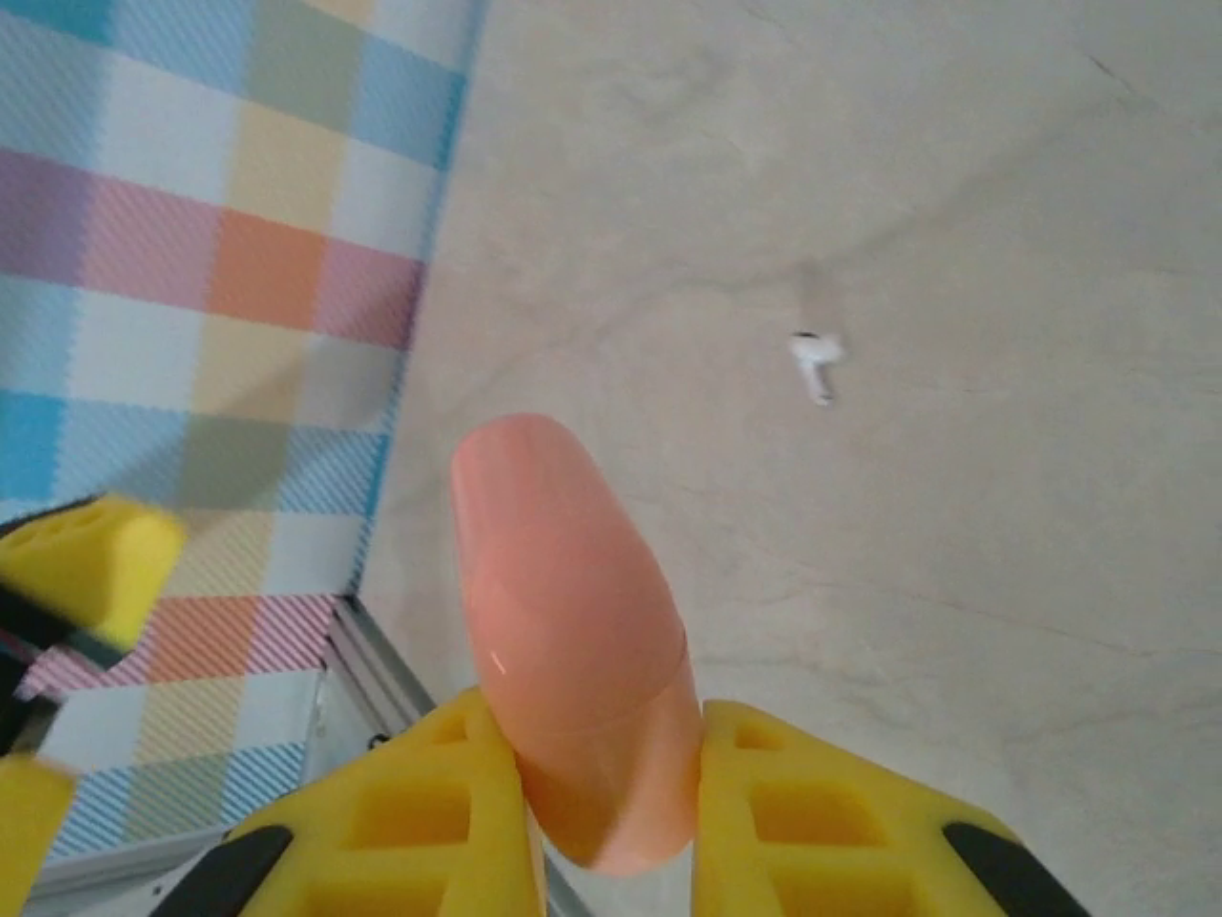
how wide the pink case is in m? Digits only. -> 0.022
